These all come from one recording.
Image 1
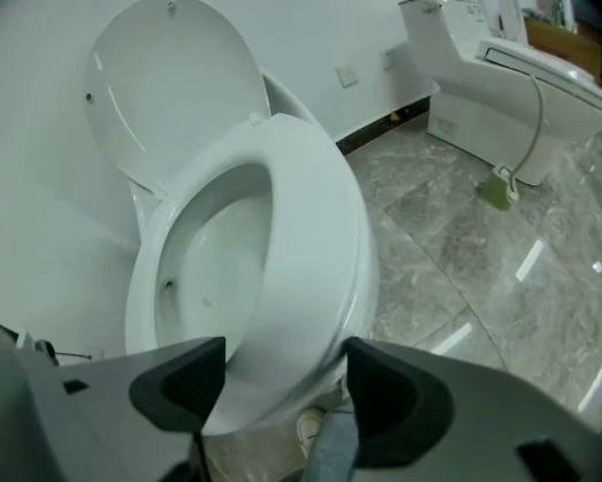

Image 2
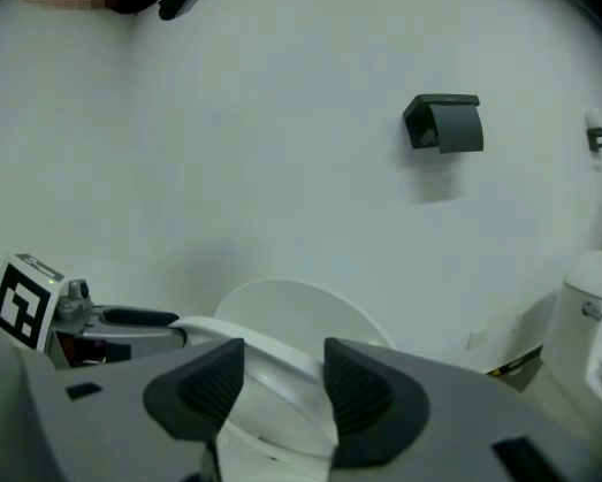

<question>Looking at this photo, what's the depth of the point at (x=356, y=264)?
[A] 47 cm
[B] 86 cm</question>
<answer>[A] 47 cm</answer>
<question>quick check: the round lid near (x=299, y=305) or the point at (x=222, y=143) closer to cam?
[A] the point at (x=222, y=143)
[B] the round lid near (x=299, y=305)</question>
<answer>[B] the round lid near (x=299, y=305)</answer>
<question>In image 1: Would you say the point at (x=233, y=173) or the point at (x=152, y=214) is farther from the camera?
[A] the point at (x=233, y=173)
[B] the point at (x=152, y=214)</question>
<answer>[B] the point at (x=152, y=214)</answer>
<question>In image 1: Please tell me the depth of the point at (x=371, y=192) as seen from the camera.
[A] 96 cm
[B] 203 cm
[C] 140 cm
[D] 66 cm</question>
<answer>[D] 66 cm</answer>
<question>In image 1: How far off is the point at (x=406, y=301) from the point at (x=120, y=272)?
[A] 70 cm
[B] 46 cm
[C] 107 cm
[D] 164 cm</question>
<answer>[C] 107 cm</answer>
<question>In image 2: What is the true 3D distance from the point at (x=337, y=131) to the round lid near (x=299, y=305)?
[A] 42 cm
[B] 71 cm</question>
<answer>[A] 42 cm</answer>
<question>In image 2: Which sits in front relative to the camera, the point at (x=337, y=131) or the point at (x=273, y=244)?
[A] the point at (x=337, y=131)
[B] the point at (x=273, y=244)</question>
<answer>[A] the point at (x=337, y=131)</answer>
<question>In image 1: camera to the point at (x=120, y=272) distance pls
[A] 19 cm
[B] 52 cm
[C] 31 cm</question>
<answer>[B] 52 cm</answer>
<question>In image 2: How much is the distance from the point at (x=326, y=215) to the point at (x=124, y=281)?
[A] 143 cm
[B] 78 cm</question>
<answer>[B] 78 cm</answer>
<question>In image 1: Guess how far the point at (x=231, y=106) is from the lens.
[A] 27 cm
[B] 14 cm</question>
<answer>[A] 27 cm</answer>
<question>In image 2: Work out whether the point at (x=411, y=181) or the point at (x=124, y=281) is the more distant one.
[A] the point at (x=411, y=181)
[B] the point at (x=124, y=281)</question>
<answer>[B] the point at (x=124, y=281)</answer>
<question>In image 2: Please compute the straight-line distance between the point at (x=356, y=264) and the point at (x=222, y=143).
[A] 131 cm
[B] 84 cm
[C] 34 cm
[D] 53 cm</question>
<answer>[D] 53 cm</answer>
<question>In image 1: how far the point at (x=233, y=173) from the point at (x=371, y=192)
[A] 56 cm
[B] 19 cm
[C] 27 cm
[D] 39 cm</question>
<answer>[A] 56 cm</answer>
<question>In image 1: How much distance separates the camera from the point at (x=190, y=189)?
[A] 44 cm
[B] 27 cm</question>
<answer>[B] 27 cm</answer>
